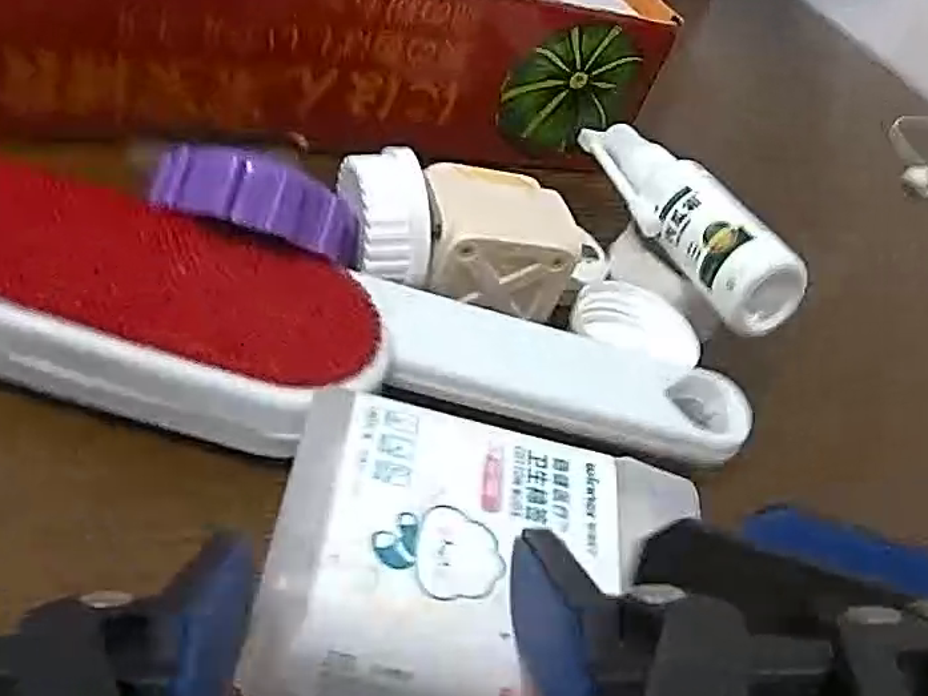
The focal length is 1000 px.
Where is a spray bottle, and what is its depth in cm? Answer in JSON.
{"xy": [751, 278], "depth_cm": 26.9}
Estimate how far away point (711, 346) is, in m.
0.325
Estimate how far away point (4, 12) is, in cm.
25.7
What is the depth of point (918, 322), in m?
0.396
